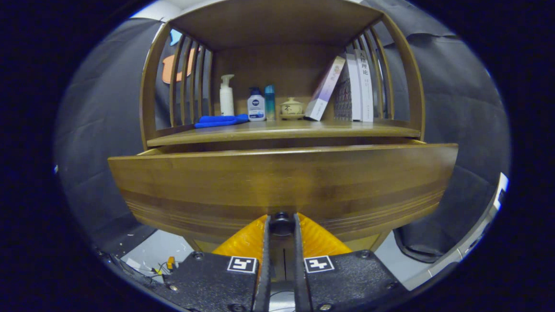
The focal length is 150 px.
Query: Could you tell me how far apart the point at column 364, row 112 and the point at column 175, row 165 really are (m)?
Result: 0.444
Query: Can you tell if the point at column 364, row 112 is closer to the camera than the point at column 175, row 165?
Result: No.
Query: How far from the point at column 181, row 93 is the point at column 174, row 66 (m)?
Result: 0.099
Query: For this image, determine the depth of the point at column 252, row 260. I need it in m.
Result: 0.068
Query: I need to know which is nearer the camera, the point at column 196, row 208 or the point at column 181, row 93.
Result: point at column 196, row 208
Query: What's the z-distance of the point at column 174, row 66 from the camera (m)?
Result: 0.269
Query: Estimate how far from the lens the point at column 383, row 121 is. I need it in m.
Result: 0.319
